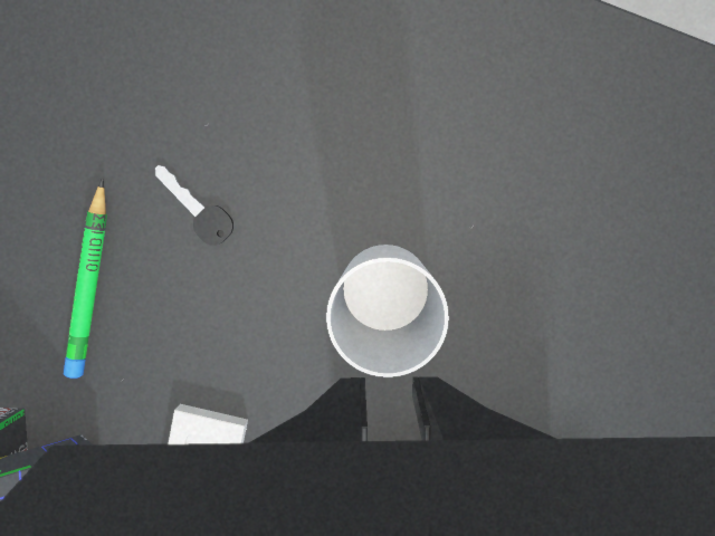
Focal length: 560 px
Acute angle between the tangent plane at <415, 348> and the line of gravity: 1°
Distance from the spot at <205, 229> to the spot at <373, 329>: 107mm
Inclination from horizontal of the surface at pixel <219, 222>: 0°
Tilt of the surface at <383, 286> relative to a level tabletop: 0°
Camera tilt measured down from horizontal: 82°
